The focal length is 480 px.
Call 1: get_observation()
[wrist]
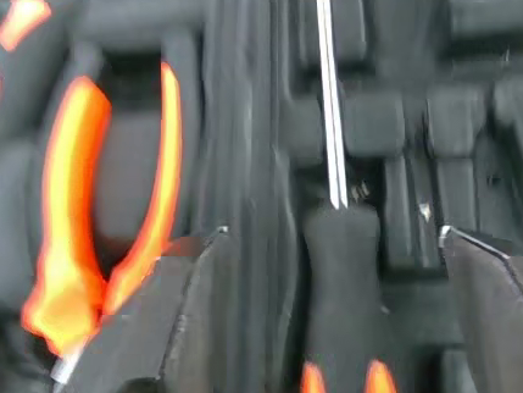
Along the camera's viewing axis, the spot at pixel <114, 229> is 14.9cm out.
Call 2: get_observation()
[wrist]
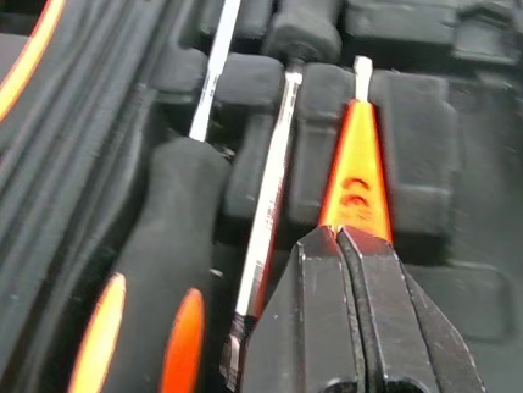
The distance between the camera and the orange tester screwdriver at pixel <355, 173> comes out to 11.4cm.
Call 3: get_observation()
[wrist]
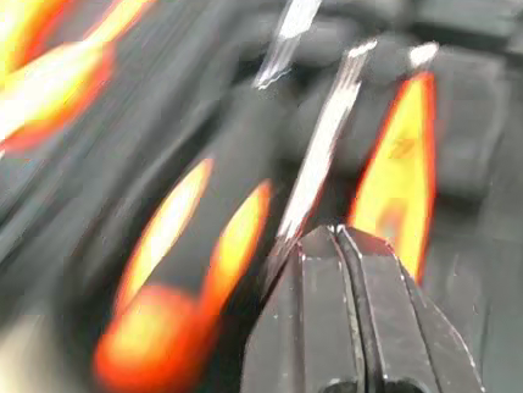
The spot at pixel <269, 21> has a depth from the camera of 16.4cm.
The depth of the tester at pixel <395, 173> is 12.6cm.
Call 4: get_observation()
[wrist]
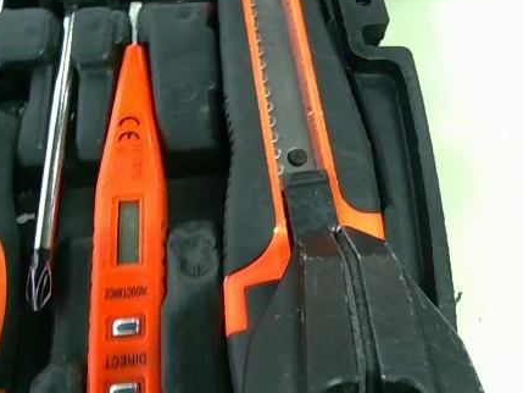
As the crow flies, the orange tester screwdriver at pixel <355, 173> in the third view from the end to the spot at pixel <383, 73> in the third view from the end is 3.8cm.
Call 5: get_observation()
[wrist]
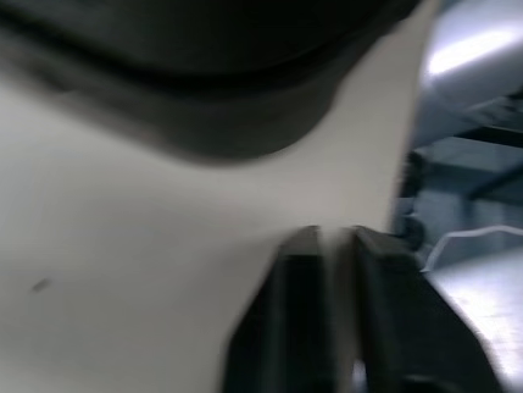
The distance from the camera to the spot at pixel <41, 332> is 9.8cm.
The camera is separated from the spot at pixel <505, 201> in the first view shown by 12.3cm.
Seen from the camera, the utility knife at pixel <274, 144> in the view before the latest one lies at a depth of 12.1cm.
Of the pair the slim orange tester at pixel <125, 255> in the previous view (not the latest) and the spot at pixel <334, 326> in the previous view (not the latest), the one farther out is the slim orange tester at pixel <125, 255> in the previous view (not the latest).
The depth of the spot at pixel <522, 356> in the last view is 23.7cm.
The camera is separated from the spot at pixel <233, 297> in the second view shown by 10.7cm.
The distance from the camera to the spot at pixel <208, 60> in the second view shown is 14.5cm.
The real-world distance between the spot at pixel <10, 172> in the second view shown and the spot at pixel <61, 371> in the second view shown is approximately 4.6cm.
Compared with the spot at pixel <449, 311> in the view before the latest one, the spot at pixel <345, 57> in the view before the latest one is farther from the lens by 3.5cm.
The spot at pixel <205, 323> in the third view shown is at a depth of 10.2cm.
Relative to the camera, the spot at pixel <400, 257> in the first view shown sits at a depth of 12.4cm.
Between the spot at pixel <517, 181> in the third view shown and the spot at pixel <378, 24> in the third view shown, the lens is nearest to the spot at pixel <517, 181> in the third view shown.
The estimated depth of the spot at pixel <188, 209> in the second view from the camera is 11.1cm.
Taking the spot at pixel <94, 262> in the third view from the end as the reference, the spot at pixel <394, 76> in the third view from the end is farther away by 3.3cm.
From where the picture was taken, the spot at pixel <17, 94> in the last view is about 11.7cm away.
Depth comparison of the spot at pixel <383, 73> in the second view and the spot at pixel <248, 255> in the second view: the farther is the spot at pixel <383, 73> in the second view.
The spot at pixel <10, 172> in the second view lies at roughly 11.2cm from the camera.
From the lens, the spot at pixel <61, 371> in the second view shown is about 9.4cm away.
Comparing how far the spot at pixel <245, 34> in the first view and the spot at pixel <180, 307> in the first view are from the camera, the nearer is the spot at pixel <180, 307> in the first view.
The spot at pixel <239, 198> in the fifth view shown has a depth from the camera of 10.5cm.
